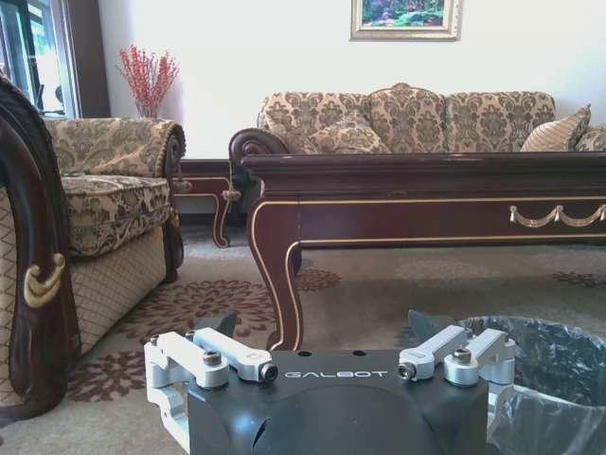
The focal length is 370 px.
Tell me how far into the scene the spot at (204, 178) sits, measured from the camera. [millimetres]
Close to 2047 mm.
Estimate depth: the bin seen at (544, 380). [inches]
The bin seen at (544, 380) sits about 20.5 in away.
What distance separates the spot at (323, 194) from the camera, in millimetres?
About 845 mm.
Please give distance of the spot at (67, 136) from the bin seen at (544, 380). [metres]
roughly 1.609 m
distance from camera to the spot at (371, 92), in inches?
103.9 in from the camera.
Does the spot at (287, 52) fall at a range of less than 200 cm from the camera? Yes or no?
no
